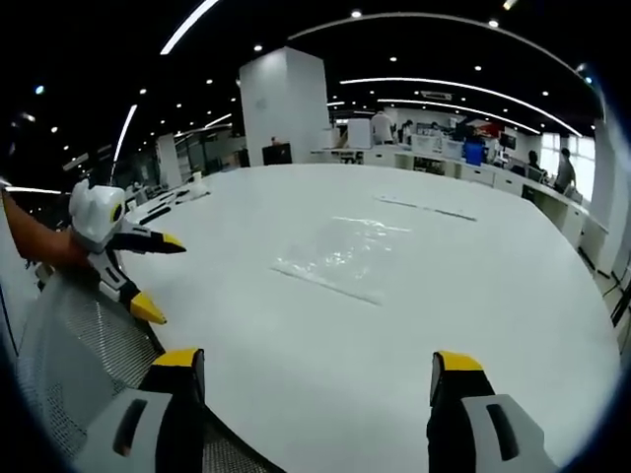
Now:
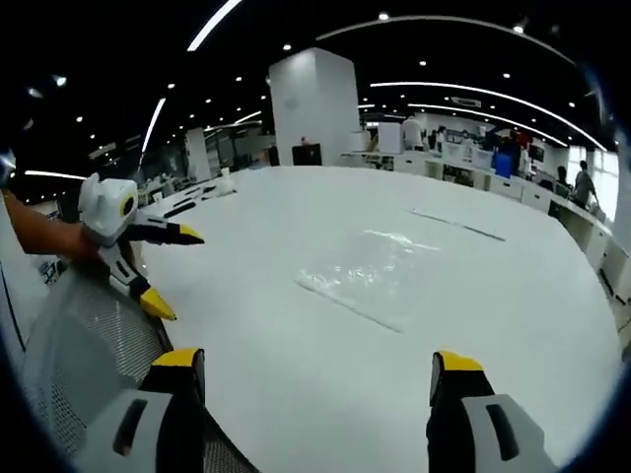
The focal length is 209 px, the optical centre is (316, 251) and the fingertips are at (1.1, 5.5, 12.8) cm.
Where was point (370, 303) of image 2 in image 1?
[347, 282]
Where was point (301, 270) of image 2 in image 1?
[278, 258]
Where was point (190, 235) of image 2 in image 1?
[173, 243]
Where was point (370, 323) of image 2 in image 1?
[347, 299]
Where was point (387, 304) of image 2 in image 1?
[364, 280]
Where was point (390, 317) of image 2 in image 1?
[368, 292]
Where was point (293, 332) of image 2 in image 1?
[275, 315]
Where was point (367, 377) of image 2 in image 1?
[351, 350]
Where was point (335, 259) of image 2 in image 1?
[310, 245]
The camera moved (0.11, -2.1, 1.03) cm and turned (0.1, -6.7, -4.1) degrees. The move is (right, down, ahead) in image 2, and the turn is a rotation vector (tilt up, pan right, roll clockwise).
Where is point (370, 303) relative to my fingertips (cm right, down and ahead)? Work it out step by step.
Same point in image 1: (347, 282)
Lens distortion: too large to triangulate
Depth ≈ 25.2 cm
Right of the camera ≈ 6.8 cm
Down from the camera ≈ 6.6 cm
Offset = (right, down, depth) - fingertips = (6.8, 6.6, 25.2) - (1.1, 5.5, 12.8) = (5.7, 1.1, 12.4) cm
Between the fingers? no
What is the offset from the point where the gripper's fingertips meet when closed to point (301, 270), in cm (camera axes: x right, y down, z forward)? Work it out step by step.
Same point in image 1: (278, 258)
Lens distortion: small
Corrected for the turn = (278, 258) rotated by (-0.1, 6.7, 4.1) degrees = (302, 256)
Shift in y = 256 - 270 = -14 px
Pixels from centre = 256 - 251 = 5 px
Depth = (focal length · move down - pixels from centre · move ahead) / shift = (209 · (-2.1) - 5 · 1.03) / (-14) = (-438.9 - 5.15) / (-14) = -444.05 / (-14) = 31.7 cm
Right of the camera = (x - centre x) · depth / focal length = (301 - 316) · 31.7 / 209 = -2.3 cm
Down from the camera = (y - centre y) · depth / focal length = (270 - 251) · 31.7 / 209 = 2.9 cm
Offset = (right, down, depth) - fingertips = (-2.3, 2.9, 31.7) - (1.1, 5.5, 12.8) = (-3.4, -2.6, 18.9) cm
Between the fingers? no
